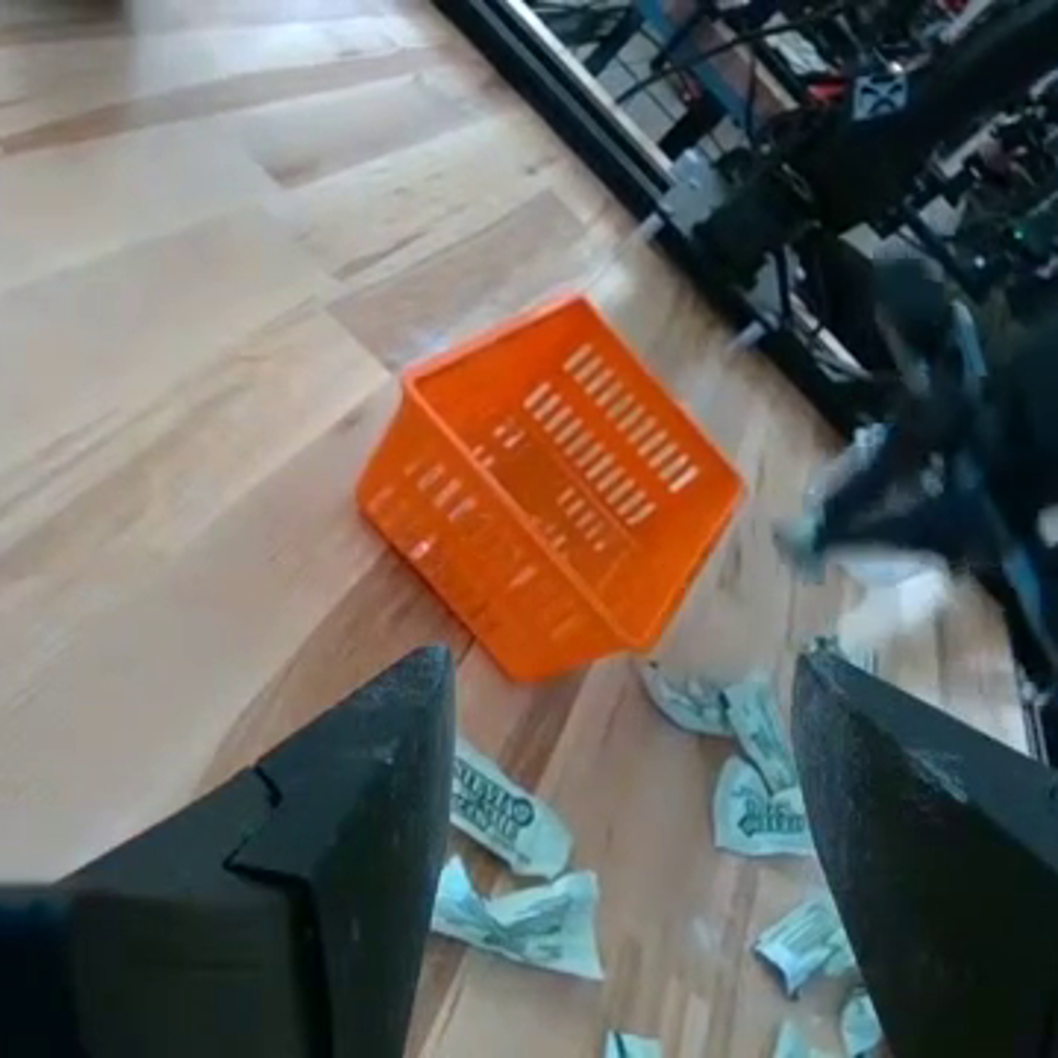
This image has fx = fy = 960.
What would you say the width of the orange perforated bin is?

11.9 cm.

